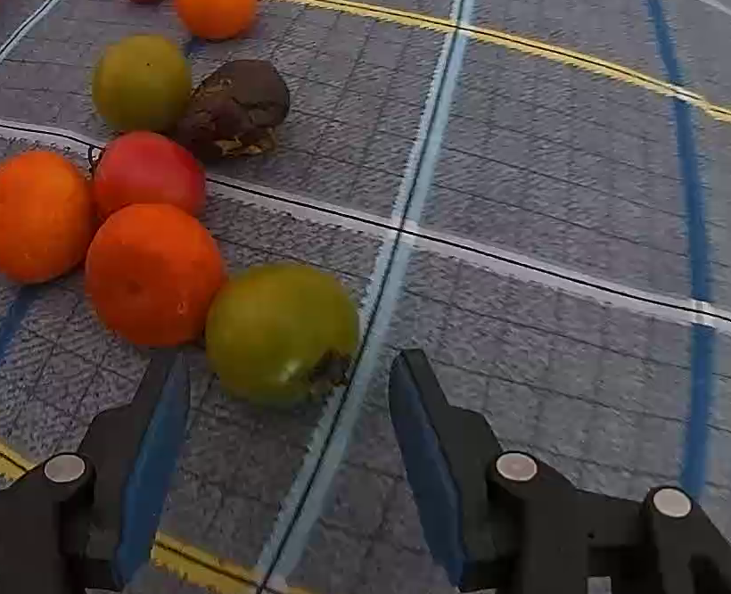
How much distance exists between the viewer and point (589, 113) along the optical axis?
0.196m

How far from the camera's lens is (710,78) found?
0.701 feet

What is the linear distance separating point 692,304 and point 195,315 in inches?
6.09

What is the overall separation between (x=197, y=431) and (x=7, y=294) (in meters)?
0.079

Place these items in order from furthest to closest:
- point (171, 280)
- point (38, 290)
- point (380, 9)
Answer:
point (380, 9) > point (38, 290) > point (171, 280)

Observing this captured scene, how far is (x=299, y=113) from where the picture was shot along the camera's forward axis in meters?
0.188

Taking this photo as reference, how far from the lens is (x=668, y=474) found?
0.447ft

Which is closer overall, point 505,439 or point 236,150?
point 505,439

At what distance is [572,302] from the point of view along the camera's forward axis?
0.160m

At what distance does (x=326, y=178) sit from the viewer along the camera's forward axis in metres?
0.176

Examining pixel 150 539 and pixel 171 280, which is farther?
pixel 171 280

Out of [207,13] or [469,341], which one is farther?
[207,13]

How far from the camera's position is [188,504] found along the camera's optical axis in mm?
129

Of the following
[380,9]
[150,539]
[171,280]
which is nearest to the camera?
[150,539]

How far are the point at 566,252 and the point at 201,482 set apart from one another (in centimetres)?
12.7

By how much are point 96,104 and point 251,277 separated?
9.7 centimetres

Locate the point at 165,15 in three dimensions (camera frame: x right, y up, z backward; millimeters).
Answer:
(-89, 127, -214)

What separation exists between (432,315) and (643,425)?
0.072m

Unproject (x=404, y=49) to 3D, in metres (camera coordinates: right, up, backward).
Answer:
(0.018, 0.099, -0.207)

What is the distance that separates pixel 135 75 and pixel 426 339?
0.124m

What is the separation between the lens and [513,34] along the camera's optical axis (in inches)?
8.46

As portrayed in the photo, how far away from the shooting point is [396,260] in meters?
0.163

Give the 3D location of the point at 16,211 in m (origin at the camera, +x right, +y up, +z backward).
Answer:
(-0.097, 0.022, -0.129)
